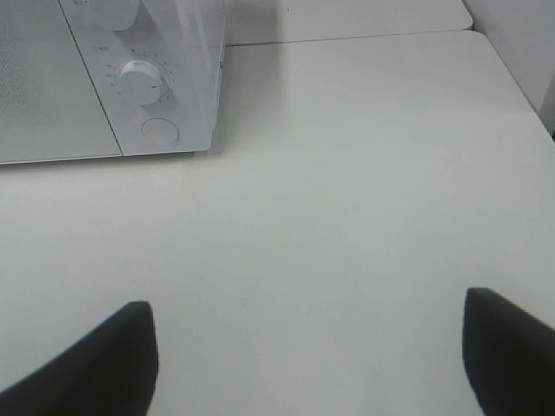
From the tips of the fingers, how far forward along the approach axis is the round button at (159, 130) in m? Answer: I'd say 0.397 m.
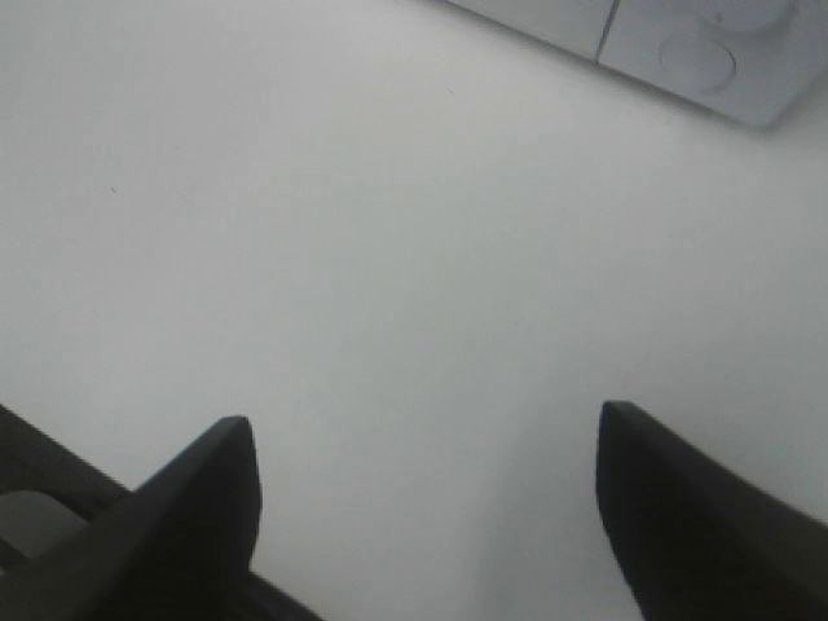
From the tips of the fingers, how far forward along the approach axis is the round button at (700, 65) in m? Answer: I'd say 0.228 m.
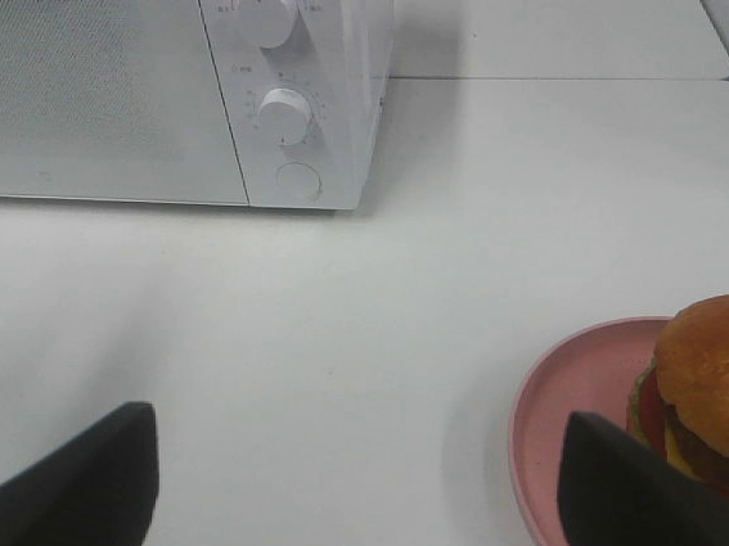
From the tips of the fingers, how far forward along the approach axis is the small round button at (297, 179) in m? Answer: I'd say 0.415 m.
